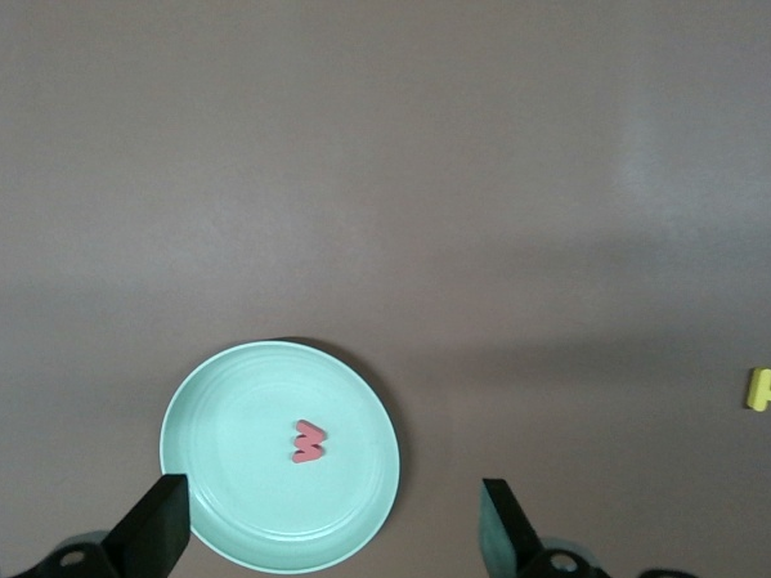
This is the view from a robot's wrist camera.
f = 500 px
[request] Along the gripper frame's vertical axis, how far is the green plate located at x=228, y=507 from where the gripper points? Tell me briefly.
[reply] Looks like 130 millimetres down.
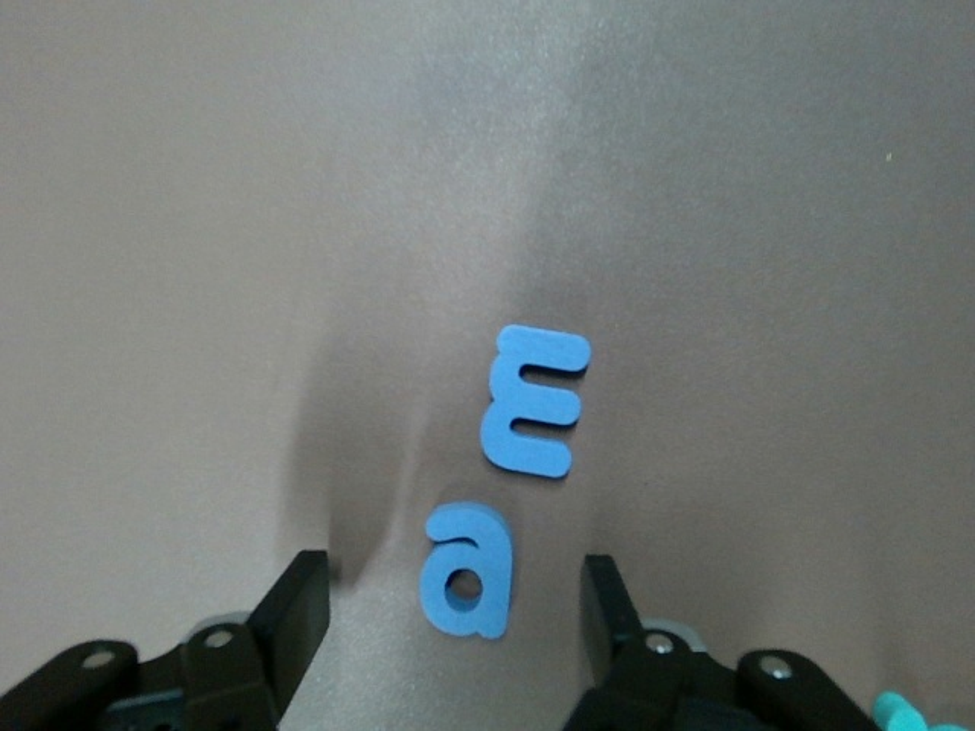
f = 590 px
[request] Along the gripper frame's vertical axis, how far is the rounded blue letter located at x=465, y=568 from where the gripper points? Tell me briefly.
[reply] Looks like 10 millimetres up.
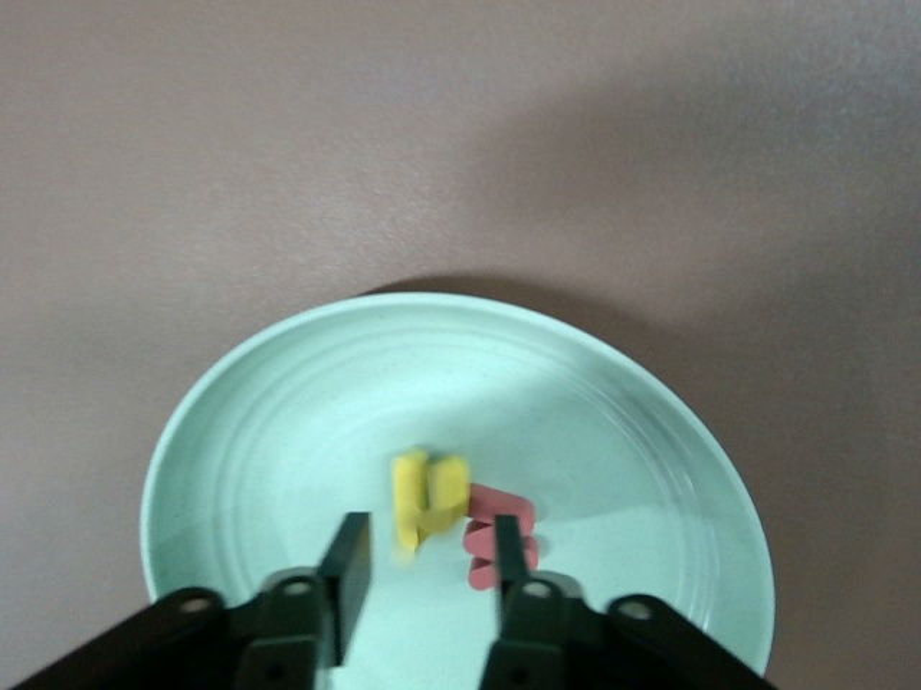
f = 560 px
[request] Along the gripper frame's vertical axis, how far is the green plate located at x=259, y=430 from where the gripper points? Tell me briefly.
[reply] Looks like 33 millimetres up.
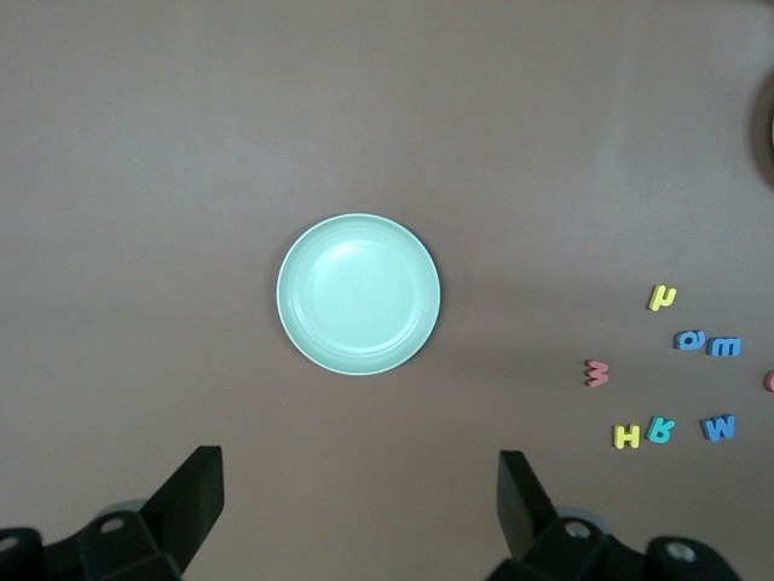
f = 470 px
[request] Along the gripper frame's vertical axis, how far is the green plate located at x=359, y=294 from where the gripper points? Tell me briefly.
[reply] Looks like 26 millimetres up.
